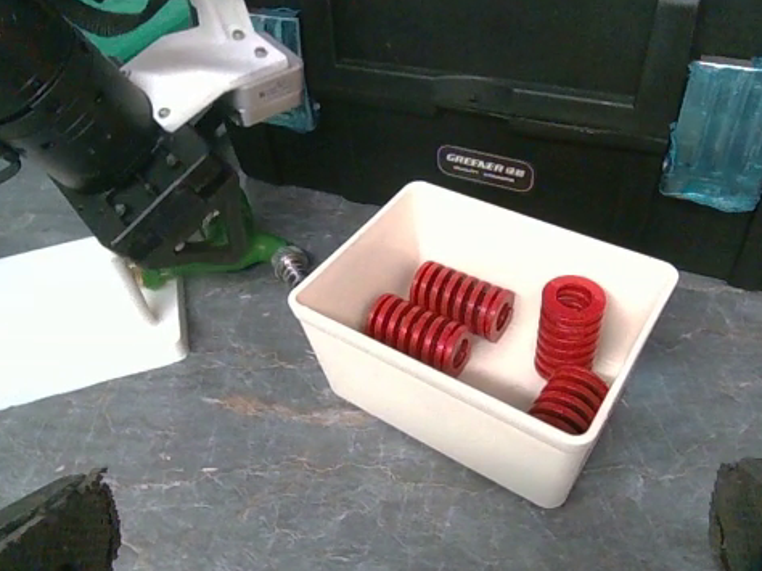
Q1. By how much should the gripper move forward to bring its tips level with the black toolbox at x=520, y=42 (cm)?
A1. 26.2 centimetres.

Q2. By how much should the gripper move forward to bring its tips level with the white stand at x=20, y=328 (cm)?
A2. 23.7 centimetres.

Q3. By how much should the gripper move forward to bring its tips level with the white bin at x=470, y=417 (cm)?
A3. 13.0 centimetres.

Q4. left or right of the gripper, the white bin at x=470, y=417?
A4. Right.

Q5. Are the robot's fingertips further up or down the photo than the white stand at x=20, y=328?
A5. Down.

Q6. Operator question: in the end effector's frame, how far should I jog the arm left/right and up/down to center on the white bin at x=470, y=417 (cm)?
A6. 2.9 centimetres to the right, 8.8 centimetres down.

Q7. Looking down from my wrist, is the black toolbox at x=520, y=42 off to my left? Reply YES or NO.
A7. NO.

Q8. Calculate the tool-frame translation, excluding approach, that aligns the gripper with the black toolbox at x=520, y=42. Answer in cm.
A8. 5.9 centimetres to the right, 4.1 centimetres up.

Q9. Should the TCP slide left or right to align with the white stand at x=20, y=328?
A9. Left.

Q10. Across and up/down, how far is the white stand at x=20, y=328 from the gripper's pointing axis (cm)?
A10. 22.1 centimetres to the left, 11.3 centimetres down.

